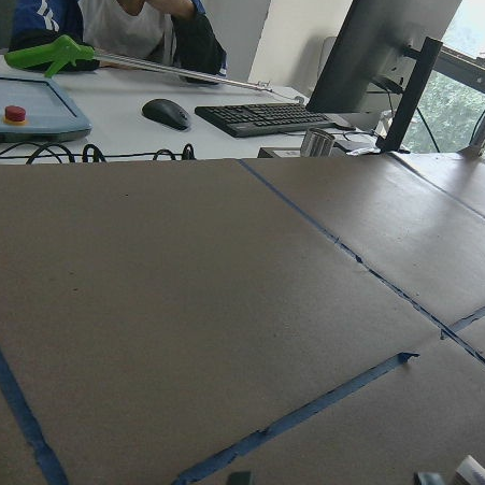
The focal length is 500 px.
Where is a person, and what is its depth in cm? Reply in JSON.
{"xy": [117, 11], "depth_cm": 128.3}
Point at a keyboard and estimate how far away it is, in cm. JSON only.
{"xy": [261, 118], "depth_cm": 125.2}
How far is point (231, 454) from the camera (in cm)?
32.9
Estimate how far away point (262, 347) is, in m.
0.427
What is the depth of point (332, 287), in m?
0.546
